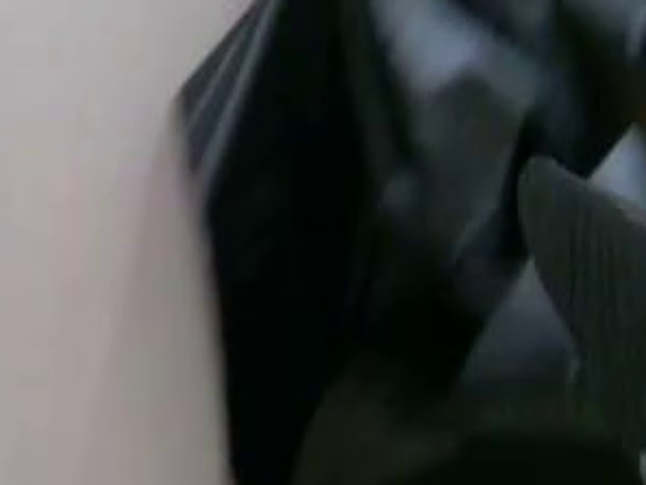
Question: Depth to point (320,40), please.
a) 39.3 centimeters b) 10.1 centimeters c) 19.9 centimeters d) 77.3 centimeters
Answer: a

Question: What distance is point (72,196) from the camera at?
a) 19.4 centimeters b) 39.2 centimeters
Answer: b

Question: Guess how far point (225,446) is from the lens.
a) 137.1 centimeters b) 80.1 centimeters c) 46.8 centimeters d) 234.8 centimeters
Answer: c

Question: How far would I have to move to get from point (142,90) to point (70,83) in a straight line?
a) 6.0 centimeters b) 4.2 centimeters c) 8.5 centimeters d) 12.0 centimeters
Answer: b

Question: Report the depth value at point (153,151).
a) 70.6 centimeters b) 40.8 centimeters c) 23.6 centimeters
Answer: b

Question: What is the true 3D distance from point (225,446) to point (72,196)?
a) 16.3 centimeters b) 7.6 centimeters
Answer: a

